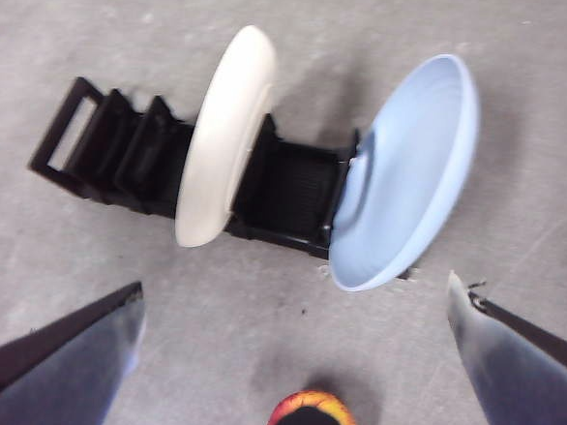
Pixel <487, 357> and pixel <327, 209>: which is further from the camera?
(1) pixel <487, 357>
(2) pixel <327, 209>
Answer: (2)
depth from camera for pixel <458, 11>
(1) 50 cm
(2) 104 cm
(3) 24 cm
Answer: (1)
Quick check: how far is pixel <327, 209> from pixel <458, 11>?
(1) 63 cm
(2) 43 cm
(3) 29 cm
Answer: (3)
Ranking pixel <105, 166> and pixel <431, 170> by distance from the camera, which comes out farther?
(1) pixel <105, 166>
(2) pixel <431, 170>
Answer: (1)
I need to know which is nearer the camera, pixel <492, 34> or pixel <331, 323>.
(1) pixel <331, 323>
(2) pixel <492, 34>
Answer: (1)
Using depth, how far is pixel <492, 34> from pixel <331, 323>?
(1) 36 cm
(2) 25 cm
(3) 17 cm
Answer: (1)
